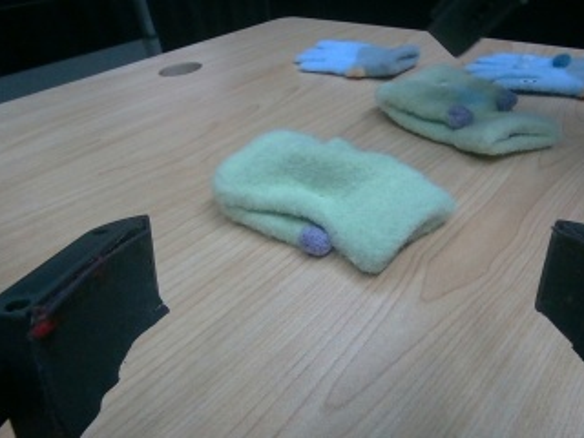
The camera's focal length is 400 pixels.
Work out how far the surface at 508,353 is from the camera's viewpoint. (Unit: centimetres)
13.7 cm.
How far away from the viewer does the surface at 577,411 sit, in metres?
0.119 m.
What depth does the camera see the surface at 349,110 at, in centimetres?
31.7 cm.
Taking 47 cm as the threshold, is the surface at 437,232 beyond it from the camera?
No.
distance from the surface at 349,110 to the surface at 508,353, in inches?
9.0 in.
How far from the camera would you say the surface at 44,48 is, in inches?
57.9 in.
